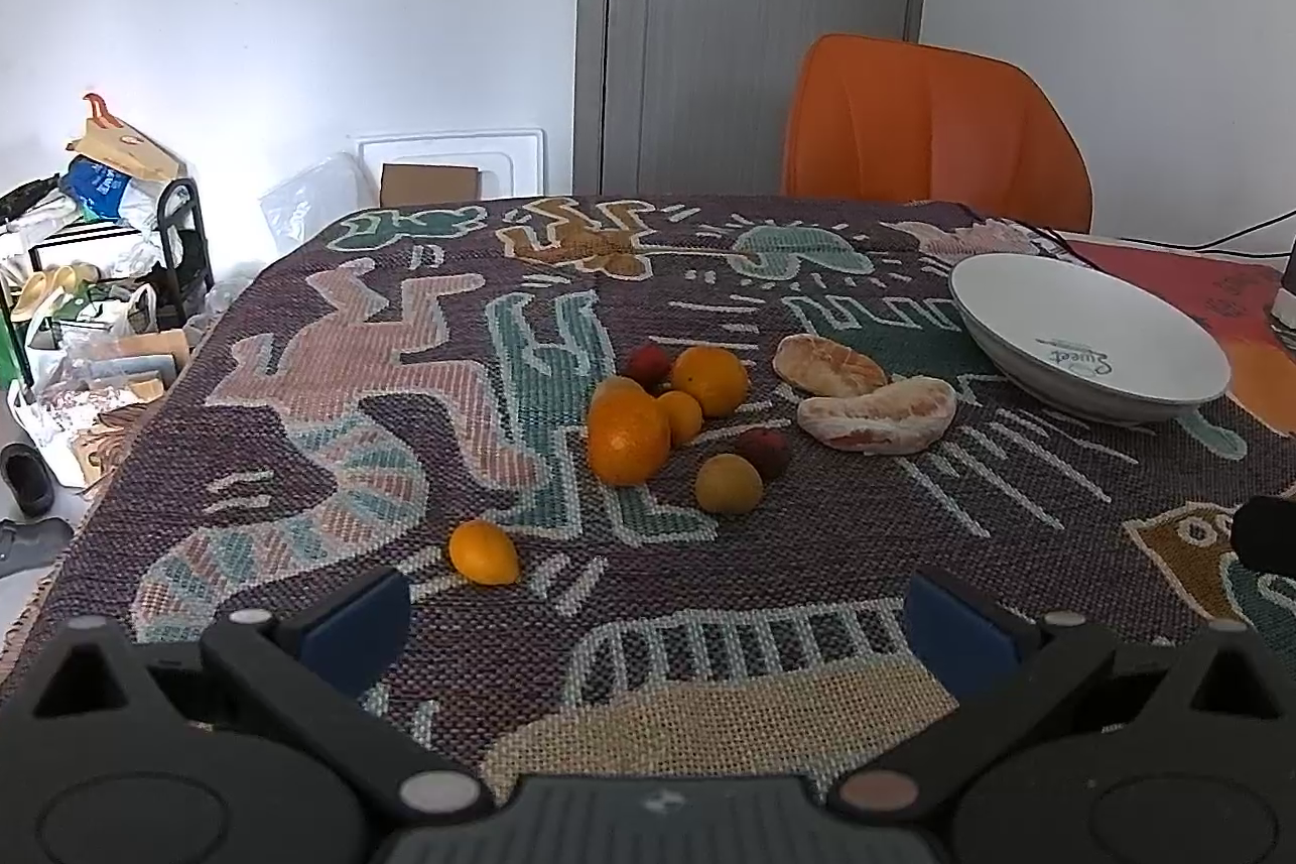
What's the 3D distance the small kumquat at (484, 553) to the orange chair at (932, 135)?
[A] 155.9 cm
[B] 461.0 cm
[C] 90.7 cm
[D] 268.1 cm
C
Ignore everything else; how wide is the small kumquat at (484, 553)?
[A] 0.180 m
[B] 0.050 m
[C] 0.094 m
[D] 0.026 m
D
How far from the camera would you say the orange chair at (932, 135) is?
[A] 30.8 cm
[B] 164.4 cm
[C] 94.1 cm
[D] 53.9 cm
C
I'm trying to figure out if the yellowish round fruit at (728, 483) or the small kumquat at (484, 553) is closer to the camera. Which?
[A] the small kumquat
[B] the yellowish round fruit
A
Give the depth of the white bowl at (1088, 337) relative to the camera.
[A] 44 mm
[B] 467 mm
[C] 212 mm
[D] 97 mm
B
